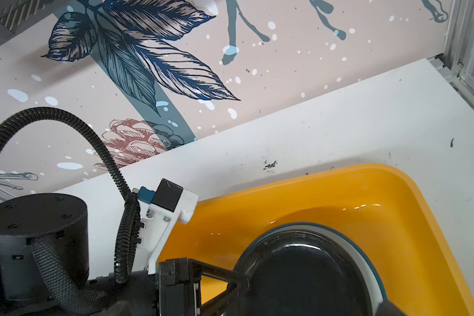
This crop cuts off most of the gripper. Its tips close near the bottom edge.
1. Along the approach vector, what's the offset from the TCP to the plain black plate at column 302, row 309? Give it in mm.
115
2. which way to nudge the arm for the plain black plate at column 302, row 309, left or right
right
